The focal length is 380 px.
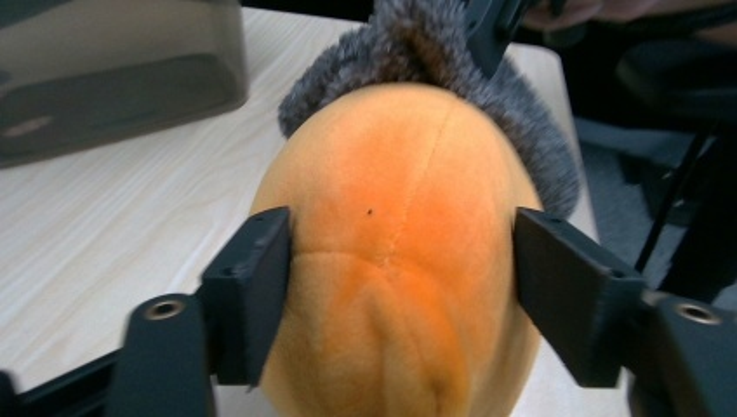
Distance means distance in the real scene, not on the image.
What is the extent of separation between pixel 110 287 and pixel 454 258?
0.197 metres

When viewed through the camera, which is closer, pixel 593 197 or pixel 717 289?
pixel 717 289

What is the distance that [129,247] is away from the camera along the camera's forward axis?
216 mm

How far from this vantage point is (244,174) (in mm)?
261

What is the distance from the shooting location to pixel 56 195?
24.2 centimetres

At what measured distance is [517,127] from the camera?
14.5cm

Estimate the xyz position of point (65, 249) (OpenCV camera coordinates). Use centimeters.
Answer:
(-17.2, 2.3, 21.3)

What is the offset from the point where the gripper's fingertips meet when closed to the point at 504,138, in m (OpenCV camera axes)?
(0.041, -0.034, 0.026)

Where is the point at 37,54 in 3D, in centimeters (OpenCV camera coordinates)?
(-19.6, -9.1, 22.2)

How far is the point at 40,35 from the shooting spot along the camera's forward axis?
0.217 meters

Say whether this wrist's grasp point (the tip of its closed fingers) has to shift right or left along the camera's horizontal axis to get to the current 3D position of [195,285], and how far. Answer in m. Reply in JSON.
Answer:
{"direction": "left", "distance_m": 0.102}

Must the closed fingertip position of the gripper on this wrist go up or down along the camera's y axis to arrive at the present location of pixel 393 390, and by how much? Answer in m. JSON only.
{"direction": "down", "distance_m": 0.027}

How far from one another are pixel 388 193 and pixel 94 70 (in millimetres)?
257

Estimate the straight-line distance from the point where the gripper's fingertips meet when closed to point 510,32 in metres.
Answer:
0.090

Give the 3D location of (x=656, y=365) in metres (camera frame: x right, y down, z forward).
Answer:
(0.043, 0.024, 0.056)

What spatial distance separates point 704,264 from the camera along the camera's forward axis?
1.340 ft

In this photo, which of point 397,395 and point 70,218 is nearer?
point 397,395

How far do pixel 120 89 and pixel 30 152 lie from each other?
7.4 cm

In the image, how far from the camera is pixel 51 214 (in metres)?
0.230

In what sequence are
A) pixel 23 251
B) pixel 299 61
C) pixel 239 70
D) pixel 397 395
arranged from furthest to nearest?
pixel 299 61 > pixel 239 70 > pixel 23 251 > pixel 397 395

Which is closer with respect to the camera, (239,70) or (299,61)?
(239,70)

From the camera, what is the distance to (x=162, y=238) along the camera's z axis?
0.726 ft

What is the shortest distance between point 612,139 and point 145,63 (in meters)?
1.543

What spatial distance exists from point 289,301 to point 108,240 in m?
0.190

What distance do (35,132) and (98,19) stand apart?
0.091 metres

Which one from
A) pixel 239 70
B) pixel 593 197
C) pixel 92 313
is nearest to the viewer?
pixel 92 313

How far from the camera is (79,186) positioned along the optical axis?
0.247 metres
